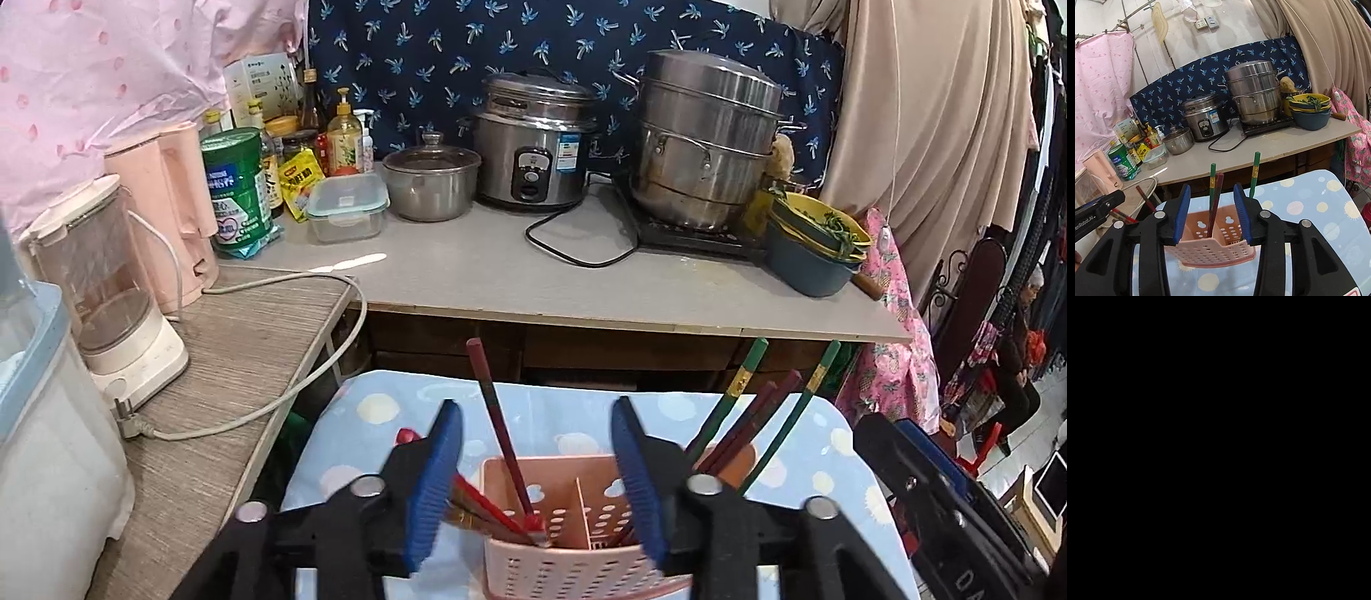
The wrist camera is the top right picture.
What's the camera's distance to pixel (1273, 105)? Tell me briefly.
Depth: 65.5 cm.
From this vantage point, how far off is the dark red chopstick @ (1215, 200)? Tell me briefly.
Roughly 20.2 cm from the viewpoint.
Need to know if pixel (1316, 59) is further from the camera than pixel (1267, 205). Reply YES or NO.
YES
